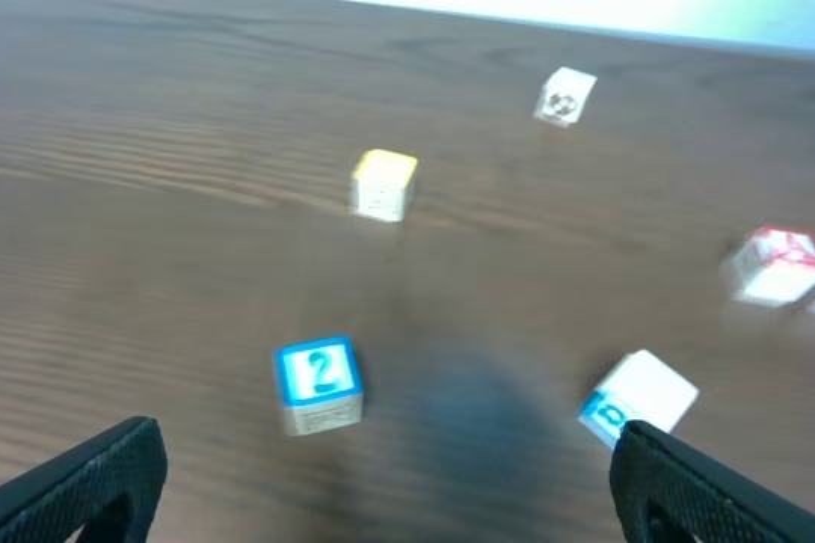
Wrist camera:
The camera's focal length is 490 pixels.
[request] How big is the sideways gap from the hand to the red-faced wooden cube at 778,266, and which way? Measure in millimeters. A rough figure will do.
[reply] Right: 223 millimetres.
[request] What forward advance puts the fingertips level with the red-faced wooden cube at 778,266? Measure in millimeters. A rough figure will do.
[reply] 178 millimetres.
